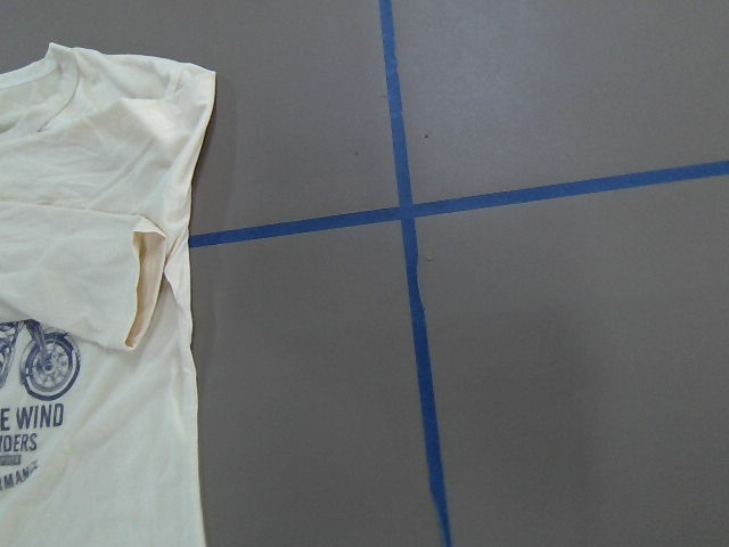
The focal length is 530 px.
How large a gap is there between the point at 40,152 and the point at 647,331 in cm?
49.7

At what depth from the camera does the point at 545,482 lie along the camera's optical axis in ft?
1.091

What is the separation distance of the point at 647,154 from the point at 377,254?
0.201m

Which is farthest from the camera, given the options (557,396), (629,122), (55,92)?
(55,92)

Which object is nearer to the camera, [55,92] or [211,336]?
[211,336]

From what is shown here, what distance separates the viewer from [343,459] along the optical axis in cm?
35.6

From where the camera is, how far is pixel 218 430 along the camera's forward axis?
37.5 centimetres

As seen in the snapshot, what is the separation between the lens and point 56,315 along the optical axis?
410mm

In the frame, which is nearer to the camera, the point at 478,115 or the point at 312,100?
the point at 478,115

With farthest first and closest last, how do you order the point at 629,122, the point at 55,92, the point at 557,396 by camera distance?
the point at 55,92 > the point at 629,122 > the point at 557,396

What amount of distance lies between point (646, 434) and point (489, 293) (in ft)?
0.427

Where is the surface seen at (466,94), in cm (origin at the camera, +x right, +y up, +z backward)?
(7.6, 13.4, -39.8)

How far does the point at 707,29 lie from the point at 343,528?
43.4cm

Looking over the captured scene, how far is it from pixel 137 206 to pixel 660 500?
42.6 centimetres

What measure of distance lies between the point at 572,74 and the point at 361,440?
30.4 centimetres

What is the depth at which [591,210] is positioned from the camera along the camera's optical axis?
0.364 metres

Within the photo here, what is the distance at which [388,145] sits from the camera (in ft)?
1.311

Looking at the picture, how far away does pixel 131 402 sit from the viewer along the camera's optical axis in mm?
390

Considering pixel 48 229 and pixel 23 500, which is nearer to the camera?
pixel 23 500

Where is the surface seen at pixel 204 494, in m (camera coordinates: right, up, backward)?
(-0.112, -0.155, -0.367)

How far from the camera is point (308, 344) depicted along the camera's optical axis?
1.238 feet

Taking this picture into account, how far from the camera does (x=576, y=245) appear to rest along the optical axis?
0.361m

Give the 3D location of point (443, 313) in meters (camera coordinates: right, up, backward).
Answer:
(0.054, -0.029, -0.366)
